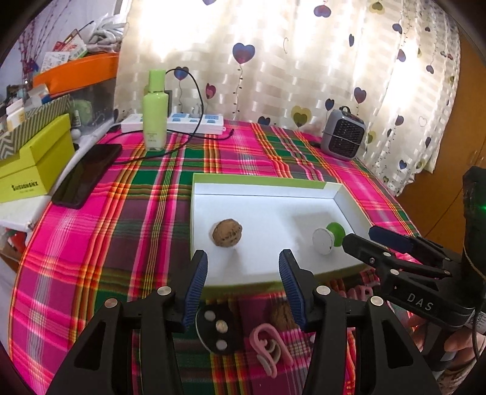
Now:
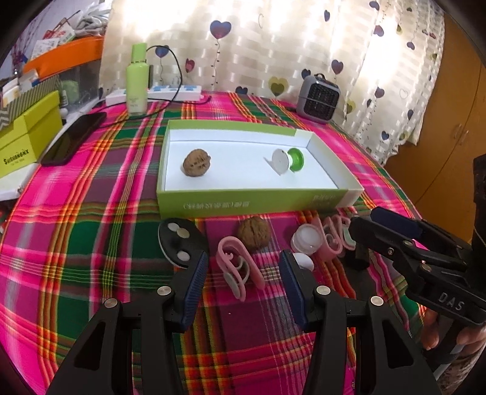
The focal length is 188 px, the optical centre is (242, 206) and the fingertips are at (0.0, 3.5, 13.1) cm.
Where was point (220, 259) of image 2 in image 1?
[256, 345]
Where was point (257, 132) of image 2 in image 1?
[287, 187]
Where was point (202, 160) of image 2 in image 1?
[234, 234]
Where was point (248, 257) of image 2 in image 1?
[280, 340]
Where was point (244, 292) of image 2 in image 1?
[275, 371]
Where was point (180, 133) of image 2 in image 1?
[205, 187]
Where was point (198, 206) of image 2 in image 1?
[234, 293]
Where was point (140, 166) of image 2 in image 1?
[164, 228]
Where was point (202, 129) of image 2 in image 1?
[229, 184]
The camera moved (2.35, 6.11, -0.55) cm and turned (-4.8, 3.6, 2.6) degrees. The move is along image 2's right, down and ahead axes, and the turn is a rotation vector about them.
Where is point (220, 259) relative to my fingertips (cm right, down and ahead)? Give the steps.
Same point in image 1: (256, 345)
Lens distortion: too large to triangulate
Estimated depth: about 13.5 cm
Right of the camera = (x - centre x) * depth / focal length = (220 - 242) * 13.5 / 188 = -1.6 cm
Down from the camera = (y - centre y) * depth / focal length = (259 - 206) * 13.5 / 188 = 3.8 cm
Offset = (right, down, depth) - fingertips = (-1.6, 3.8, 13.5) - (0.0, 3.5, 13.1) = (-1.6, 0.3, 0.4) cm
Would closing now pinch that exact spot? yes
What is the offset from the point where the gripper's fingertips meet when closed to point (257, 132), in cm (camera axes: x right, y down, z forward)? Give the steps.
Same point in image 1: (287, 187)
Lens distortion: too large to triangulate
Estimated depth: about 27.5 cm
Right of the camera: about 2.3 cm
Down from the camera: about -11.5 cm
Offset = (right, down, depth) - fingertips = (2.3, -11.5, 27.5) - (0.0, 3.5, 13.1) = (2.3, -15.0, 14.4) cm
Would closing now pinch that exact spot? no
